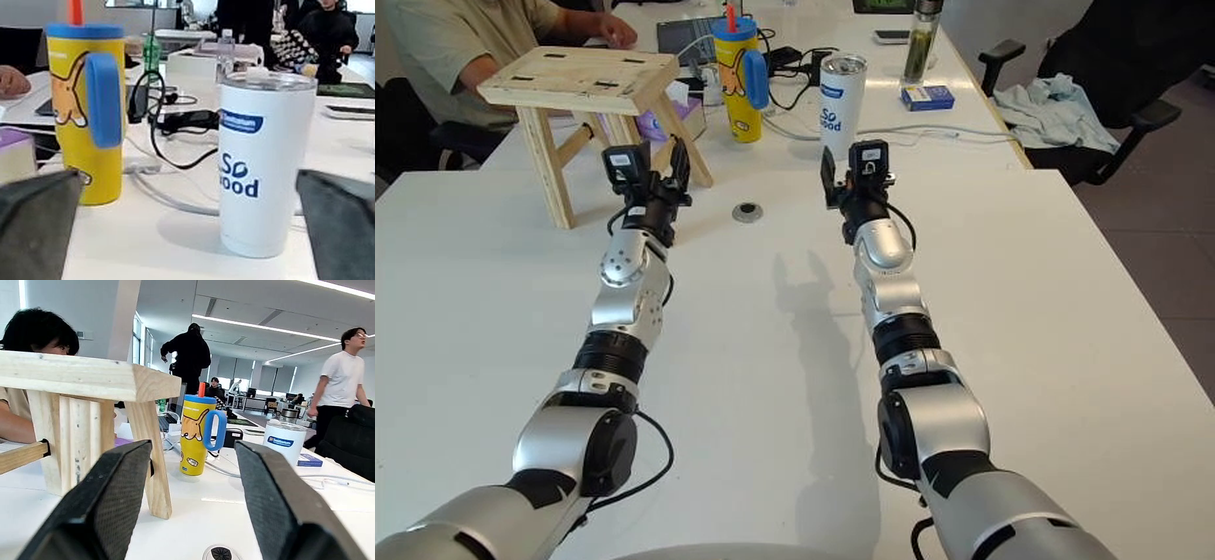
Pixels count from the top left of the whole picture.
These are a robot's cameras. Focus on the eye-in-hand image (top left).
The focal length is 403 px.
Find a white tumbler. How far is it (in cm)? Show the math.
Pixel: (265, 164)
Edge pixels: (244, 257), (271, 72)
Span in the image = √((271 − 244)² + (257 − 72)²) = 187 px
True span ≈ 17.5 cm
Distance from the camera = focal length × true span / span in the image = 403 × 17.5 / 187 = 37.7 cm
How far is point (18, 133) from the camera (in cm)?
53.3
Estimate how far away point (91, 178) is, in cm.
47.6
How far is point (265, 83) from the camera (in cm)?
34.7
